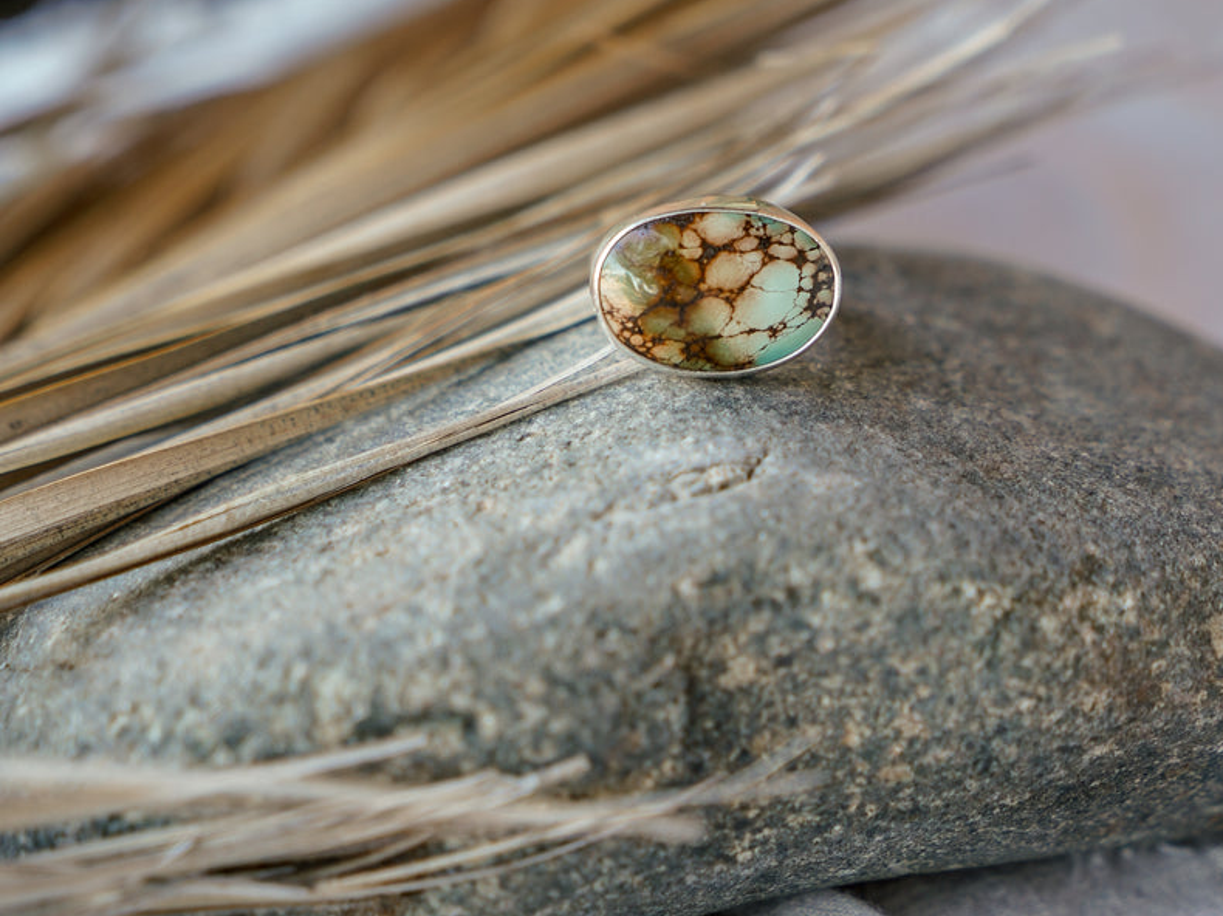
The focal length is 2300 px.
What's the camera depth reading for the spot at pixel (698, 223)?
16.6 cm
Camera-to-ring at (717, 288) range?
16.5 cm
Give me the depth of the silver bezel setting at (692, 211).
16.6 cm
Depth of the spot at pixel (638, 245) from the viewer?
16.6 cm
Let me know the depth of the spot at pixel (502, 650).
14.8 cm
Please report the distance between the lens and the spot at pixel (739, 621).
15.1 cm
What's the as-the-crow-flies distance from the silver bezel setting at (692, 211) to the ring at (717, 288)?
0.6 cm
